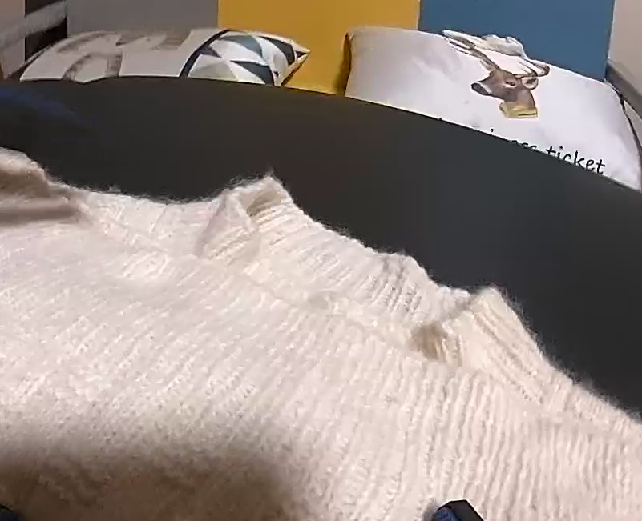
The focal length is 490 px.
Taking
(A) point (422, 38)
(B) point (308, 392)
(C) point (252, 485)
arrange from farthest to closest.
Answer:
1. (A) point (422, 38)
2. (B) point (308, 392)
3. (C) point (252, 485)

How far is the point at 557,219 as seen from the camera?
0.912 feet

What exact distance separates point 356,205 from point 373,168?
4.5 cm

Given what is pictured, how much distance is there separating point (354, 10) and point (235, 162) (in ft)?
2.358

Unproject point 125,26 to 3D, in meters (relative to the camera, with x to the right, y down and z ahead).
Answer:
(-0.381, -0.528, 0.921)

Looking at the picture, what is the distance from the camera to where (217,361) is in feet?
0.502

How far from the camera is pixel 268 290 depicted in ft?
0.603

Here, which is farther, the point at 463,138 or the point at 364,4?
the point at 364,4

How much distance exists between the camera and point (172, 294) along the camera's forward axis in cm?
17.6

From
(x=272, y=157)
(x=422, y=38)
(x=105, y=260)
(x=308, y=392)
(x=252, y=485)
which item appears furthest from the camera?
(x=422, y=38)

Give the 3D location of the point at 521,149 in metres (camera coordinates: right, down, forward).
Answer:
(0.155, -0.091, 0.353)

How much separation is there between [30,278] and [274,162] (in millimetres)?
158

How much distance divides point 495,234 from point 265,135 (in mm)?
155

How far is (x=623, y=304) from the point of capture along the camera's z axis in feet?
0.742

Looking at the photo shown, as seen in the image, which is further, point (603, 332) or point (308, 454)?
point (603, 332)

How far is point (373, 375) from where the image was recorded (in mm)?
157

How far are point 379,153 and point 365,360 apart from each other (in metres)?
0.179

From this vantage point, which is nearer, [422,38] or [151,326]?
[151,326]

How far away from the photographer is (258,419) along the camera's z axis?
13.8 centimetres

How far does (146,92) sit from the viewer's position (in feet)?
1.232

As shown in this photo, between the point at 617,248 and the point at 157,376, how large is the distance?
27.0 cm

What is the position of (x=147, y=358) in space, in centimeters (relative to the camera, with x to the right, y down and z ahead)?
(-5.5, 3.1, 14.9)

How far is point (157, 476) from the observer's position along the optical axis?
11.7cm
